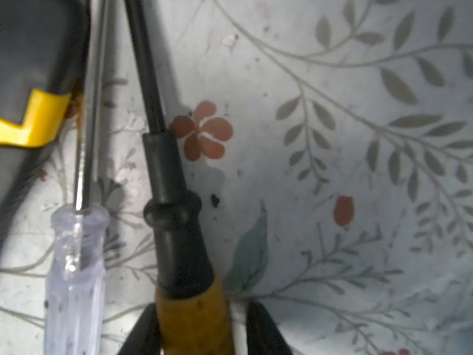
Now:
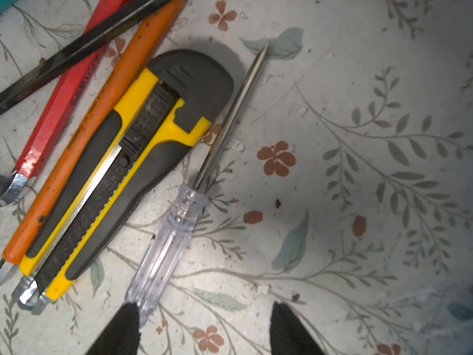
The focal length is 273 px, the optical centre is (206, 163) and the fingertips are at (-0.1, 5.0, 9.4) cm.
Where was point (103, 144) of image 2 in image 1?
out of view
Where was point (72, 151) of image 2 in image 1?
out of view
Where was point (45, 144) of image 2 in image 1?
out of view
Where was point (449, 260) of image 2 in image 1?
out of view
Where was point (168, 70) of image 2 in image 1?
out of view
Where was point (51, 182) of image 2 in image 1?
out of view
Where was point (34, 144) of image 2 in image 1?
out of view
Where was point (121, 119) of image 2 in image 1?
out of view
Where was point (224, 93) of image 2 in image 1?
[65, 33]
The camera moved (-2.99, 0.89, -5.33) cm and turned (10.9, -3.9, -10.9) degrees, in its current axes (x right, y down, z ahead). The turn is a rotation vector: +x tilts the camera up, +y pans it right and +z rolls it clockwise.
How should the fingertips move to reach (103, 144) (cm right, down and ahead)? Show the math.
In image 1: out of view, so can't triangulate
Depth by eye ≈ 12.8 cm
Right of the camera = (x - centre x) × depth / focal length = (103 - 206) × 12.8 / 273 = -4.8 cm
Down from the camera = (y - centre y) × depth / focal length = (144 - 163) × 12.8 / 273 = -0.9 cm
Offset = (right, down, depth) - fingertips = (-4.8, -0.9, 12.8) - (-0.1, 5.0, 9.4) = (-4.7, -5.9, 3.4) cm
Between the fingers? no
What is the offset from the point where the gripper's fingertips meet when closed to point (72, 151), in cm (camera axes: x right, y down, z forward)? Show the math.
In image 1: out of view, so can't triangulate
Depth by eye ≈ 13.7 cm
Right of the camera = (x - centre x) × depth / focal length = (72 - 206) × 13.7 / 273 = -6.7 cm
Down from the camera = (y - centre y) × depth / focal length = (151 - 163) × 13.7 / 273 = -0.6 cm
Offset = (right, down, depth) - fingertips = (-6.7, -0.6, 13.7) - (-0.1, 5.0, 9.4) = (-6.6, -5.6, 4.3) cm
Between the fingers? no
